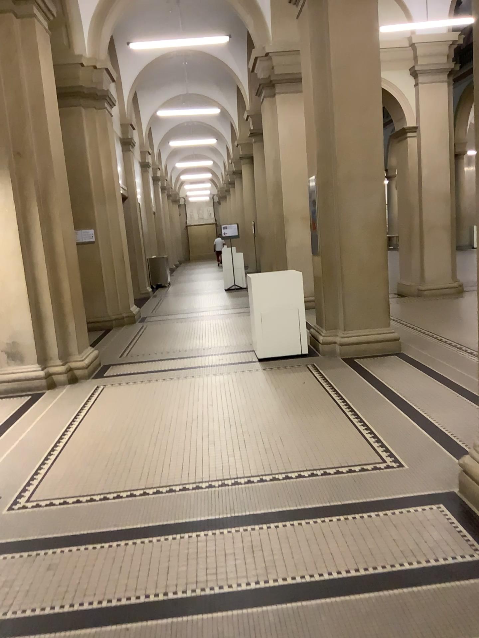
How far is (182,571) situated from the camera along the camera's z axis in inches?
94.7

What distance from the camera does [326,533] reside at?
260cm

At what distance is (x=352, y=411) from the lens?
4.25m

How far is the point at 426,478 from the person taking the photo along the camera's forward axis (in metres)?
3.07

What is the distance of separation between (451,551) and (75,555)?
178 centimetres

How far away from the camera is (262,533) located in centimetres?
265

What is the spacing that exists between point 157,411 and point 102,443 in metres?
0.73

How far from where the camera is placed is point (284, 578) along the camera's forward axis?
2.29 meters

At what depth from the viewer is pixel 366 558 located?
238 centimetres

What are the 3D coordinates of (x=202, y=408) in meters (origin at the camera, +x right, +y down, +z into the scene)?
(-0.33, 0.80, 4.63)

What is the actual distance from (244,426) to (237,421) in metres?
0.13

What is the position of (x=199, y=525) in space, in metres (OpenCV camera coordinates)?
(-0.21, 1.09, 2.77)

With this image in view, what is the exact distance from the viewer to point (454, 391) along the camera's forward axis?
4430 millimetres

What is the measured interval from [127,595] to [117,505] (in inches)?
32.6

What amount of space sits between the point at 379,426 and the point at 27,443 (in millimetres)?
2691

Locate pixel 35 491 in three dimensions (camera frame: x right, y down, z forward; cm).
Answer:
(-129, 109, 334)

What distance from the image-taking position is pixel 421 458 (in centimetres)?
331
